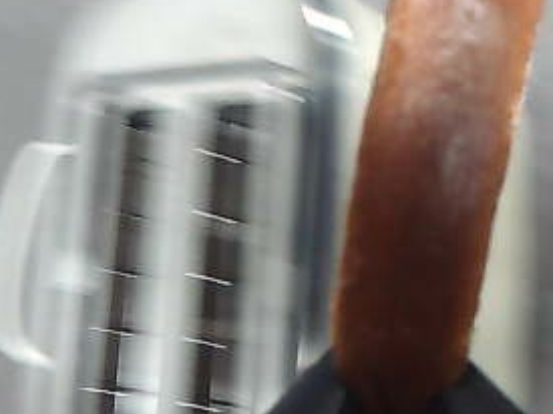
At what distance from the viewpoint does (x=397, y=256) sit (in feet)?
0.33

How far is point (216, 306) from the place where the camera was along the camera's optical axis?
36.1cm

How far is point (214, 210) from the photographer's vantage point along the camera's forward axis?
36.9cm

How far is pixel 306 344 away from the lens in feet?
1.07

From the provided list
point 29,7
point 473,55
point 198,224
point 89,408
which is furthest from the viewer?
point 29,7

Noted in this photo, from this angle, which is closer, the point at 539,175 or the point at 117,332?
the point at 117,332

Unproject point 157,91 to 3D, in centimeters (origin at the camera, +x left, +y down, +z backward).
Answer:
(5.0, -4.9, -39.6)

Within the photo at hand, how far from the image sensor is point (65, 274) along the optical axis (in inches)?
16.39

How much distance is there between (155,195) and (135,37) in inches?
2.76

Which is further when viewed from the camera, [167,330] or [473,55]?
[167,330]

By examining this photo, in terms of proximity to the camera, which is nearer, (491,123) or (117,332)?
(491,123)

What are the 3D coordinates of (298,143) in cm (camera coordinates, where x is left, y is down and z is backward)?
(-0.8, -2.4, -34.1)

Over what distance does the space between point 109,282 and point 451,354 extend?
31.7cm

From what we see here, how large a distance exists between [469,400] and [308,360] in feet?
0.73

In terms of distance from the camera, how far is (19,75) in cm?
76.4

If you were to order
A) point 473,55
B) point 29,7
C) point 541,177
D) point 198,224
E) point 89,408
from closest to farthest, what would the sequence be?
point 473,55
point 198,224
point 89,408
point 541,177
point 29,7

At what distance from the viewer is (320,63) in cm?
33.8

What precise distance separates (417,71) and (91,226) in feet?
1.09

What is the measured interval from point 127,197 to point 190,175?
0.132 ft

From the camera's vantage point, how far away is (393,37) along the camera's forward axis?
9.8 centimetres

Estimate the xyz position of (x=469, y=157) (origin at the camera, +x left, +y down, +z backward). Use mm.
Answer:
(-21, -5, -97)

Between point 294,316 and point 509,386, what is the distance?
0.504 feet

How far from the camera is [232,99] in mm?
368
